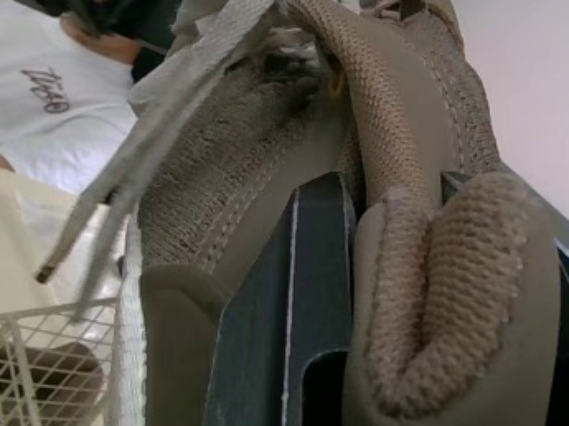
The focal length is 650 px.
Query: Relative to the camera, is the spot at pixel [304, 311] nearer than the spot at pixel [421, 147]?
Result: yes
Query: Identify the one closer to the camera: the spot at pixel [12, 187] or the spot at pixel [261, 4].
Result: the spot at pixel [261, 4]
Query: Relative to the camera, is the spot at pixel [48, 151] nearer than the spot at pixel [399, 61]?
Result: no
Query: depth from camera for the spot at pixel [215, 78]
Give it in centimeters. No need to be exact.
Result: 12 cm
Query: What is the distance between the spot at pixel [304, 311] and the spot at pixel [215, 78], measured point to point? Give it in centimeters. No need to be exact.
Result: 6 cm
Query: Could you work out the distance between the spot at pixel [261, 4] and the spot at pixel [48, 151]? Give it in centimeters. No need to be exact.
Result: 93 cm
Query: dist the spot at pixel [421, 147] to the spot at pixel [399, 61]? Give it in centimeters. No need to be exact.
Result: 2 cm
